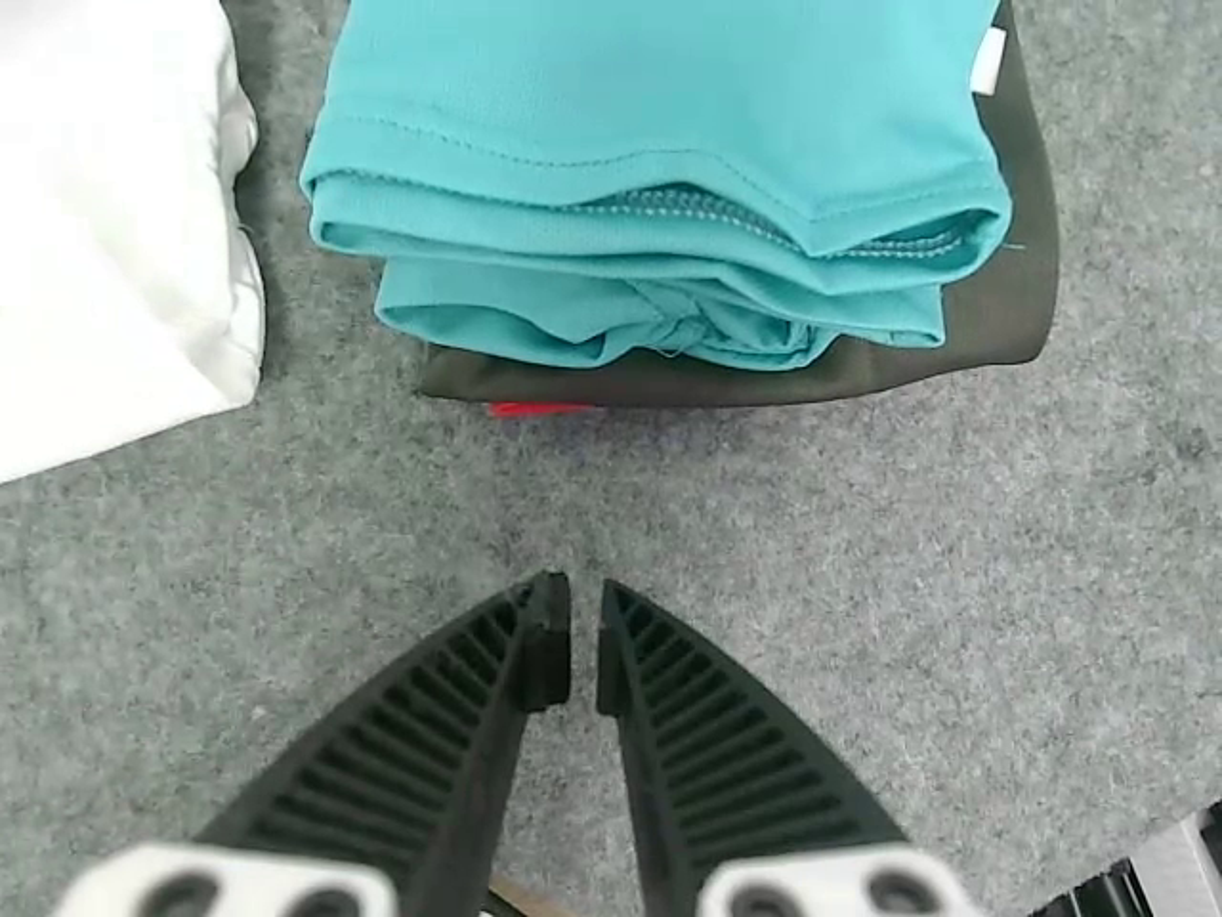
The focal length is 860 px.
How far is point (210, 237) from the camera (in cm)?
20.9
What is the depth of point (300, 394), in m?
0.219
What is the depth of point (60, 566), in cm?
20.4
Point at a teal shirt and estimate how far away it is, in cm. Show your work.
Position in the image: (650, 113)
Edge pixels: (304, 185), (1003, 185)
Apparent span = 1003 - 304 = 699 px
Physical span ≈ 14.3 cm
Distance from the camera = focal length * physical span / apparent span = 860 * 14.3 / 699 = 17.6 cm
